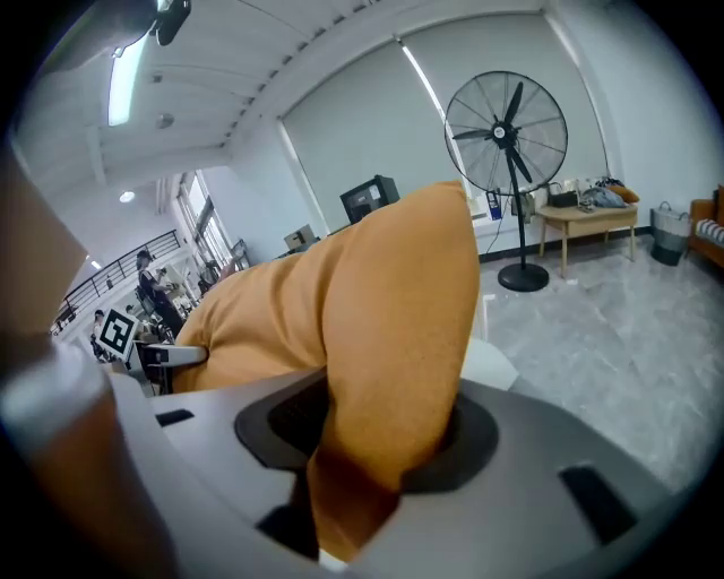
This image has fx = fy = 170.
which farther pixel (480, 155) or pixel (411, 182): pixel (411, 182)
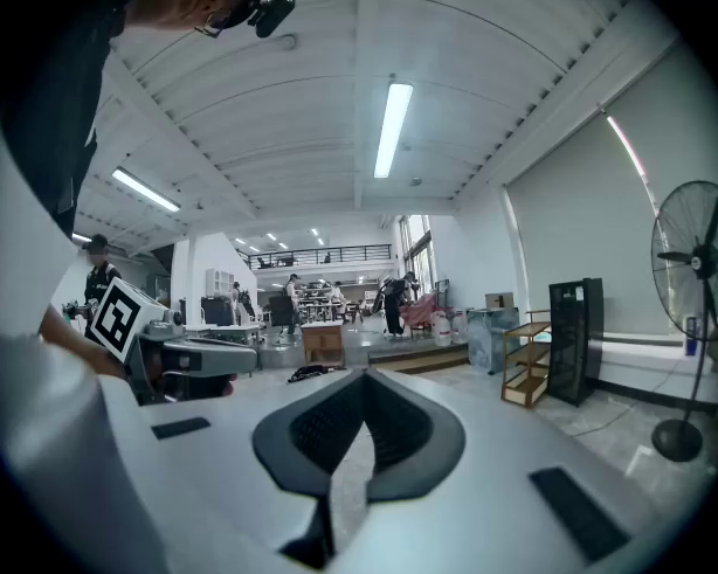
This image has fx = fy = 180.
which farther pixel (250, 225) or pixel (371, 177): pixel (250, 225)
